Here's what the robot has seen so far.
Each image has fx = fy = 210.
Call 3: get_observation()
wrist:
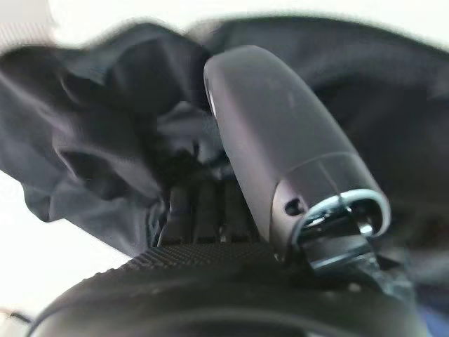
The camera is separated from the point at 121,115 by 14.2 centimetres.
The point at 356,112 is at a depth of 13.2 centimetres.
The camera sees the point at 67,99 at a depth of 13.8 centimetres.
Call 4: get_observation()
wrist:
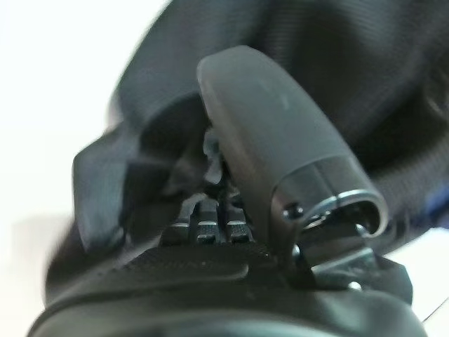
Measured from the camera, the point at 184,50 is 11.3 centimetres away.
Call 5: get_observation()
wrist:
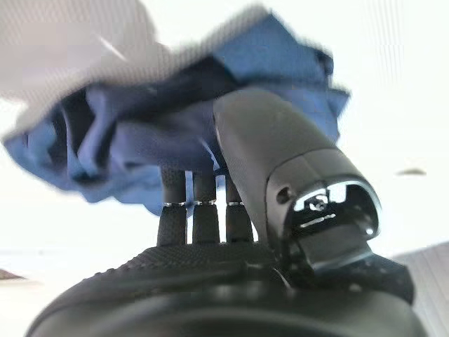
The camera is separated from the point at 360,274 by 5.0 centimetres.
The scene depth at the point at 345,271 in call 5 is 5.0 centimetres.
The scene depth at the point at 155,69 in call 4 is 11.5 centimetres.
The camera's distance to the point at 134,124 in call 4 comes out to 12.3 centimetres.
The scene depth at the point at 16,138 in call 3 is 15.0 centimetres.
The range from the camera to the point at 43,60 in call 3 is 13.9 centimetres.
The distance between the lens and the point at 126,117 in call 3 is 14.2 centimetres.
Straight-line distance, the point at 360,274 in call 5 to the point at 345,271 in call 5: 0.4 centimetres.
